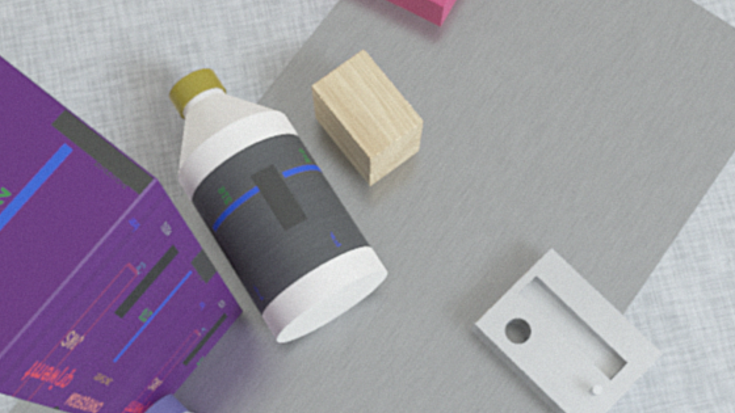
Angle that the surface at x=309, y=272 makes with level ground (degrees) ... 5
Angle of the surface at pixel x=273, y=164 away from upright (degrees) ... 71
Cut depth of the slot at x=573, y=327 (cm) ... 1.0
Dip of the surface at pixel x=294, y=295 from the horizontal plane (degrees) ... 27
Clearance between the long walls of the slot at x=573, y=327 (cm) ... 1.4
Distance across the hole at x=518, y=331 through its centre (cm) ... 1.5
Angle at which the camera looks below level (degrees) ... 73
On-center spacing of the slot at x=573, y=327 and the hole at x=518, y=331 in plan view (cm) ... 3.1
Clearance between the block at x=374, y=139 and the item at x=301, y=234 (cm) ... 2.0
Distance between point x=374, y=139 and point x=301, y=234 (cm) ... 7.3
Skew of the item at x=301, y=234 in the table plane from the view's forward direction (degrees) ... 33
